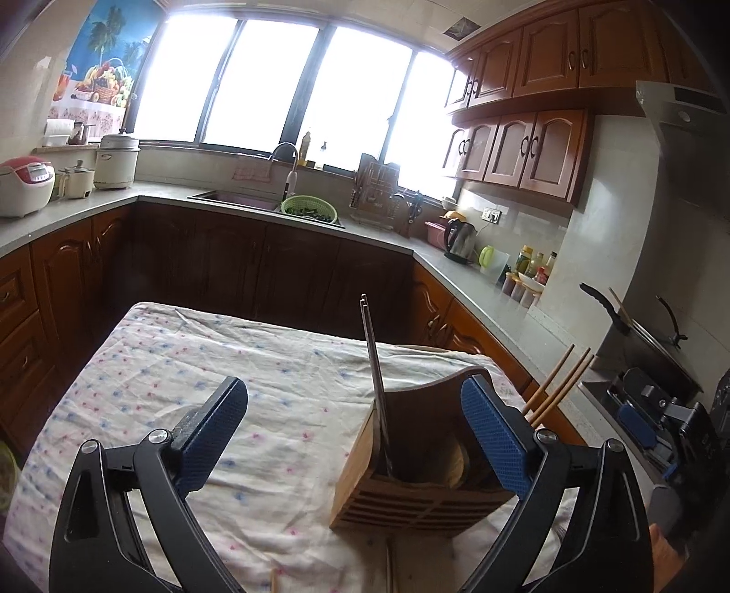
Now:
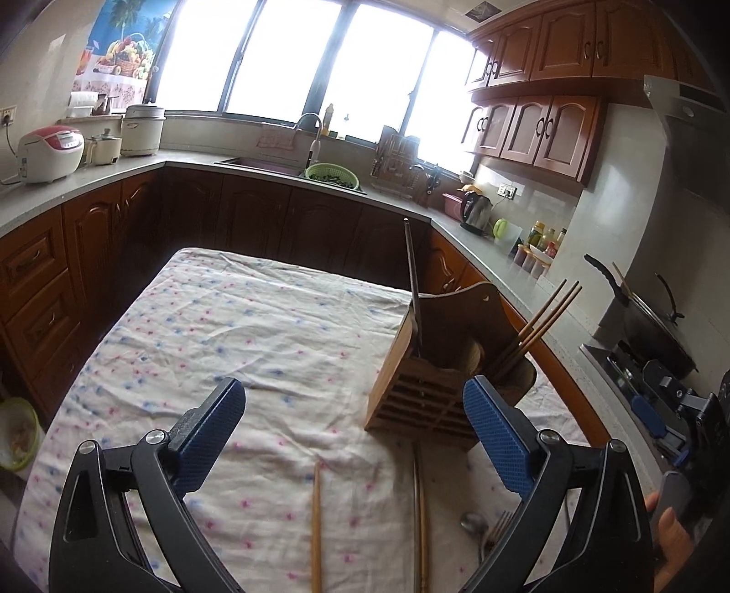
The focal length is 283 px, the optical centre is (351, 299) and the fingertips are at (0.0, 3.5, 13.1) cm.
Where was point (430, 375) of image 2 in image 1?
[400, 491]
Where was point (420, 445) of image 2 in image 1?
[396, 540]
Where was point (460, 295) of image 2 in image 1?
[435, 386]
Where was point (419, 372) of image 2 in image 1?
[386, 490]
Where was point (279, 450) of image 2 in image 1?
[231, 555]
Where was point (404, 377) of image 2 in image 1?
[367, 493]
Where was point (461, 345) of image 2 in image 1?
[442, 440]
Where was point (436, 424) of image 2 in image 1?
[413, 525]
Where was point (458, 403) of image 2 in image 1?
[435, 509]
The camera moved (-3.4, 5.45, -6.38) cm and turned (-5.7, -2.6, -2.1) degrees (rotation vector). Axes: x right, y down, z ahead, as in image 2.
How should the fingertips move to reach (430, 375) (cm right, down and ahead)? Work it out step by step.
Same point in image 1: (400, 491)
Lens distortion: too large to triangulate
Depth ~ 24.3 cm
Right of the camera ~ 7.2 cm
Down from the camera ~ 6.9 cm
Offset = (right, down, depth) - fingertips = (7.2, 6.9, 24.3) - (0.0, 3.5, 13.1) = (7.2, 3.4, 11.2) cm
Is that point where the fingertips would close? no
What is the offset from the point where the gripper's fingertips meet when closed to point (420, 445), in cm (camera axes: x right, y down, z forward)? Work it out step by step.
Same point in image 1: (396, 540)
Lens distortion: too large to triangulate
Depth ~ 28.8 cm
Right of the camera ~ 8.0 cm
Down from the camera ~ 16.9 cm
Offset = (right, down, depth) - fingertips = (8.0, 16.9, 28.8) - (0.0, 3.5, 13.1) = (8.0, 13.4, 15.7) cm
Is that point where the fingertips would close? no
